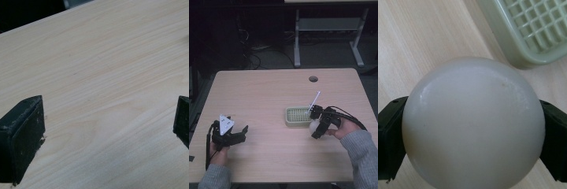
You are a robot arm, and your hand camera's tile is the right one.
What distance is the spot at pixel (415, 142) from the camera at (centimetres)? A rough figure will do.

About 7 centimetres

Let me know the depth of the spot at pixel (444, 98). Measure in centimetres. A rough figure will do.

About 7 centimetres

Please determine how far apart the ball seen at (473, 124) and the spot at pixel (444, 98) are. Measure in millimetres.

About 16 millimetres

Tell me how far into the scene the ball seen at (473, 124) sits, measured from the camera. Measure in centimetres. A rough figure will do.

About 7 centimetres

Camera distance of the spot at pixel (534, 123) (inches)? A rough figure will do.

About 3 inches

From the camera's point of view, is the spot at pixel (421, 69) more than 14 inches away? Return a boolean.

False

